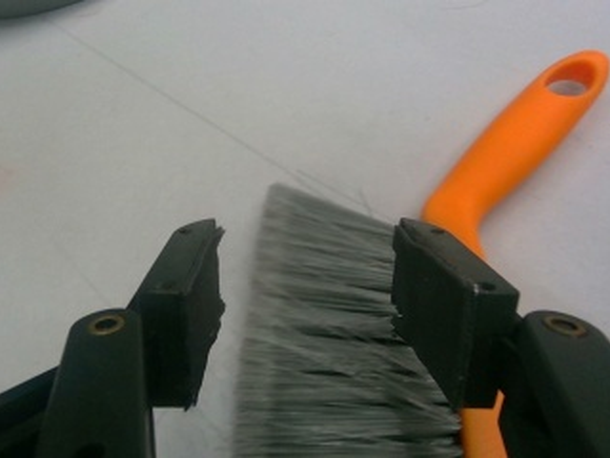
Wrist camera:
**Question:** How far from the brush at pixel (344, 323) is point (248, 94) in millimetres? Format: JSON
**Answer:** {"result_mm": 129}

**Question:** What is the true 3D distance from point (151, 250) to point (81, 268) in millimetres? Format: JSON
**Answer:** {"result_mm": 31}

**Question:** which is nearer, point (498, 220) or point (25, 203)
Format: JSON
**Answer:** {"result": "point (498, 220)"}

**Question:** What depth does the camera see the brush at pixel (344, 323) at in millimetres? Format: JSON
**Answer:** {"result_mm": 148}

